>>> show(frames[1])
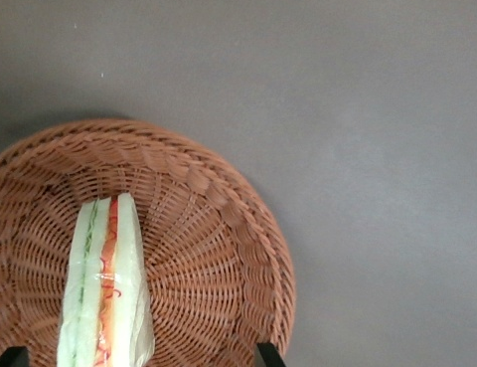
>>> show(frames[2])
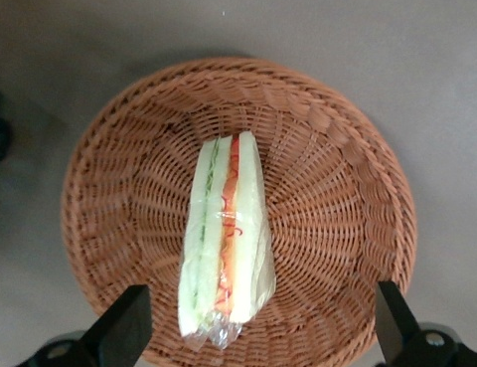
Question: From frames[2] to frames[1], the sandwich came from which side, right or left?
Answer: Right.

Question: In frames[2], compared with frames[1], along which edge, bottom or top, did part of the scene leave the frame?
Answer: Top.

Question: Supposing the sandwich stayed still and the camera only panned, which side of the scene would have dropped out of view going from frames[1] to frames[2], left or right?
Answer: Right.

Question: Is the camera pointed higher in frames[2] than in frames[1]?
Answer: No.

